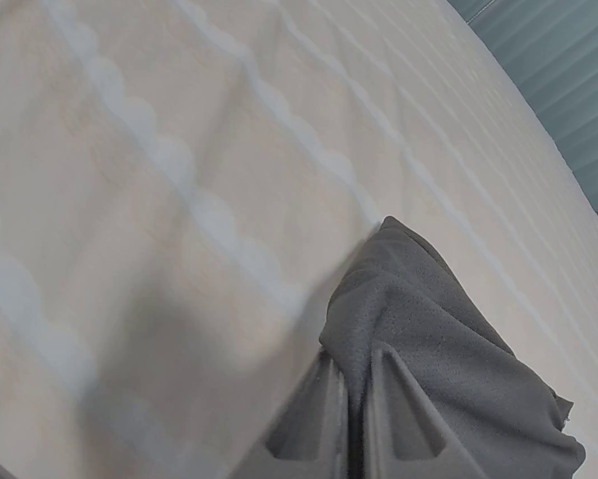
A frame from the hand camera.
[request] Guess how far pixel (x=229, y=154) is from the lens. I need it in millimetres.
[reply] roughly 140 mm
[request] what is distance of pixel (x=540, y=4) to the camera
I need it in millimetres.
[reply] roughly 750 mm
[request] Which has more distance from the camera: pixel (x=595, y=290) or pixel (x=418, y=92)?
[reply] pixel (x=595, y=290)
